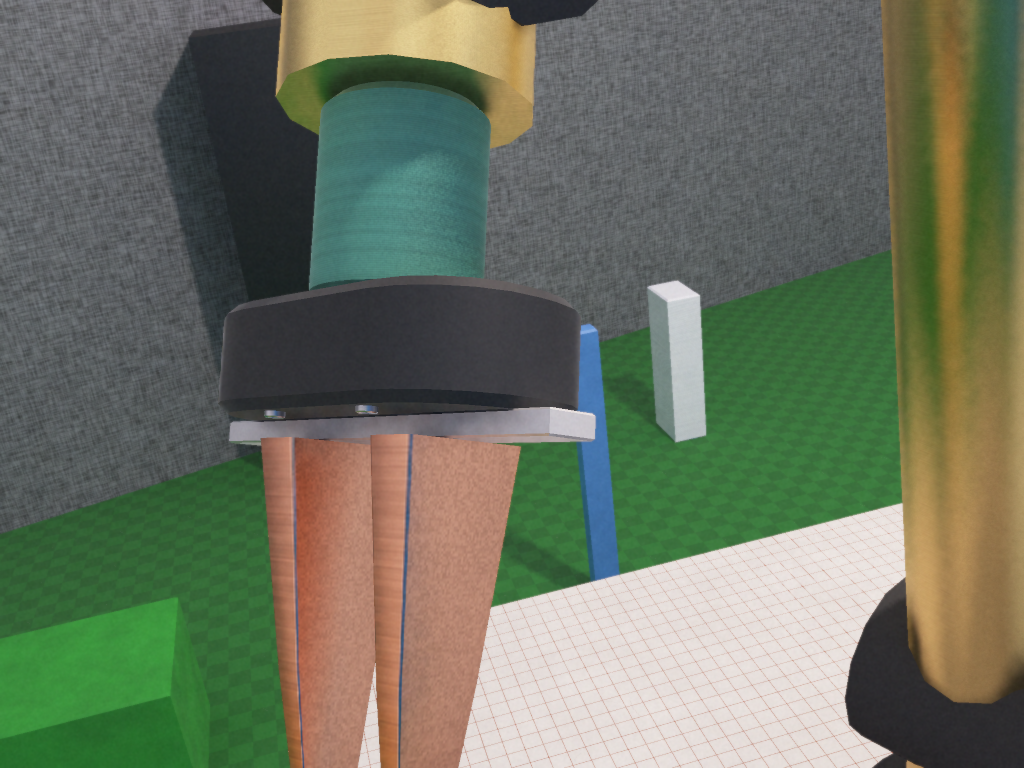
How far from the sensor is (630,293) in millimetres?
3252

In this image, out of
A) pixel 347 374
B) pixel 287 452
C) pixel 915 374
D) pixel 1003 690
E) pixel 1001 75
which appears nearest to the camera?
pixel 347 374

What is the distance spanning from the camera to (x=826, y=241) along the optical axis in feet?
11.815

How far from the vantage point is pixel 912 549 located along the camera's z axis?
42.8 cm

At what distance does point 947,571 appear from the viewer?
0.411m

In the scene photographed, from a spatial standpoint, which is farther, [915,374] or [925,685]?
[925,685]

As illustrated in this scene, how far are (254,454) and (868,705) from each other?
2469 millimetres

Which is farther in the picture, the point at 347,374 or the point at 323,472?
the point at 323,472

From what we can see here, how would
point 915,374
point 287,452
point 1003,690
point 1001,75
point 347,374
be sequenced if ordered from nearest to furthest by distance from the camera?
1. point 347,374
2. point 287,452
3. point 1001,75
4. point 915,374
5. point 1003,690

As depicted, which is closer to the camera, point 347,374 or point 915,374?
point 347,374

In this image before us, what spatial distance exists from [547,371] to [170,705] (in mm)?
1459

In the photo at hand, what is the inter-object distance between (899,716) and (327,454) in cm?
33.2

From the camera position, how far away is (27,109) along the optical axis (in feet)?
7.496

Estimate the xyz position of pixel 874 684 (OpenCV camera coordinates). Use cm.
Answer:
(16.8, 13.9, 47.0)

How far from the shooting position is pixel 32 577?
2.318 metres

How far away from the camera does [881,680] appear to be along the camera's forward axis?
1.531ft

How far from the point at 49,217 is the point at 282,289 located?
56.4 centimetres

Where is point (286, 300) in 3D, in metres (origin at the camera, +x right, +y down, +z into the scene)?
(-0.053, -0.020, 0.238)

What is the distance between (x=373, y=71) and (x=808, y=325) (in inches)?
121.73

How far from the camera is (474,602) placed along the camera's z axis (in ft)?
0.778

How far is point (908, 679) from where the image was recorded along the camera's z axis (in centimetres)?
45.8

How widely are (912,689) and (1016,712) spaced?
0.044 meters

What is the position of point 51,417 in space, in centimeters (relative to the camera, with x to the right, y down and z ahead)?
(-113.7, 8.3, 250.7)
